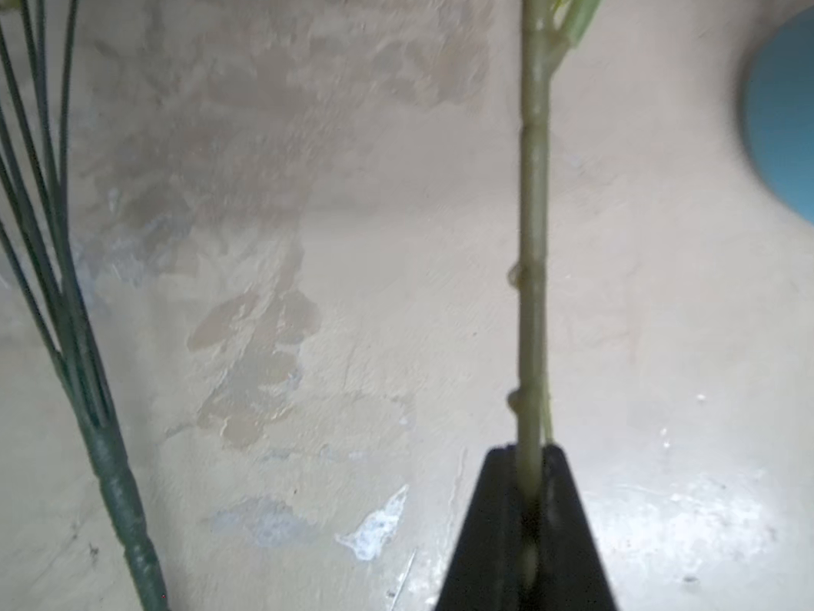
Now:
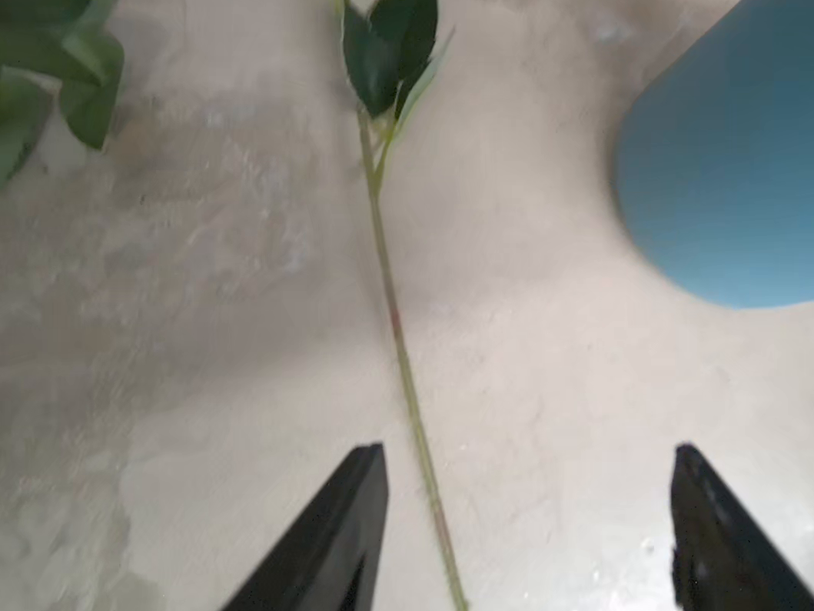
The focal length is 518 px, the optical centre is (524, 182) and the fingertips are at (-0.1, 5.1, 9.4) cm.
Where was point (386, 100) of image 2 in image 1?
out of view
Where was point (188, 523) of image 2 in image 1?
[346, 267]
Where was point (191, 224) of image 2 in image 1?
[382, 32]
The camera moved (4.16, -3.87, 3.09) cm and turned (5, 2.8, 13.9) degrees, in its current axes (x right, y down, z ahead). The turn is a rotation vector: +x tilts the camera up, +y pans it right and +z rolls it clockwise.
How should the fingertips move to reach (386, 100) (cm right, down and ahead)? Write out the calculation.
Match in image 1: out of view, so can't triangulate
Estimated depth ≈ 19.2 cm
Right of the camera ≈ -5.1 cm
Down from the camera ≈ -2.8 cm
Offset = (right, down, depth) − fingertips = (-5.1, -2.8, 19.2) − (-0.1, 5.1, 9.4) = (-5.0, -7.9, 9.8) cm
Between the fingers? no
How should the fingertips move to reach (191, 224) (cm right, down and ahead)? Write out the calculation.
Match in image 1: (382, 32)
Lens distortion: small
With the camera's turn undone = (382, 32) rotated by (-5, -2.8, -13.9) degrees = (331, 119)
Disparity in x = 331 − 191 = 140 px
Pixels from centre = 331 − 524 = -193 px
Depth = (focal length × move right − pixels from centre × move ahead) ÷ disparity = (518 × 4.16 − (-193) × 3.09) ÷ 140 = (2154.88 − (-596.37)) ÷ 140 = 2751.25 ÷ 140 = 19.7 cm
Right of the camera = (x − centre x) × depth ÷ focal length = (191 − 524) × 19.7 ÷ 518 = -12.7 cm
Down from the camera = (y − centre y) × depth ÷ focal length = (224 − 182) × 19.7 ÷ 518 = 1.6 cm
Offset = (right, down, depth) − fingertips = (-12.7, 1.6, 19.7) − (-0.1, 5.1, 9.4) = (-12.6, -3.5, 10.3) cm
Between the fingers? no
